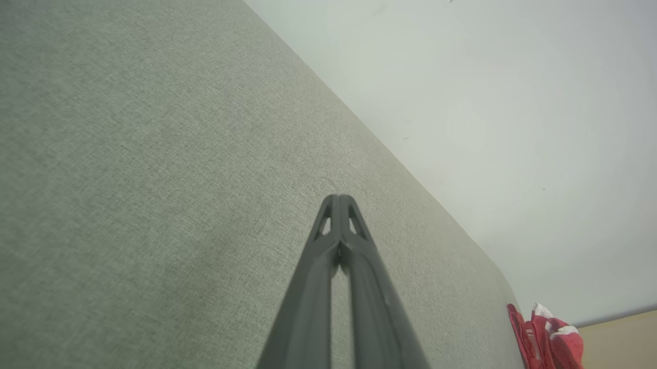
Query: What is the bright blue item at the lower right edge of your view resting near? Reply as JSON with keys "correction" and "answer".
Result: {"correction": "The item at the lower right is red and white, not bright blue.", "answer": "It is near a tan surface."}
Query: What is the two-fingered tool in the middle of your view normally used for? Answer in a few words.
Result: Gripping and picking up objects
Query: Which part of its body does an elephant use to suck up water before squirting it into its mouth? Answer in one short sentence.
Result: An elephant uses its trunk.
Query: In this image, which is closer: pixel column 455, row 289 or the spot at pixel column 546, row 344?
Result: pixel column 455, row 289
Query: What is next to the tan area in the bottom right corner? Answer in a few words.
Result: A crumpled, fabric-like item
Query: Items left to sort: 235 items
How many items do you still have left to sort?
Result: I still have 235 items left to sort.
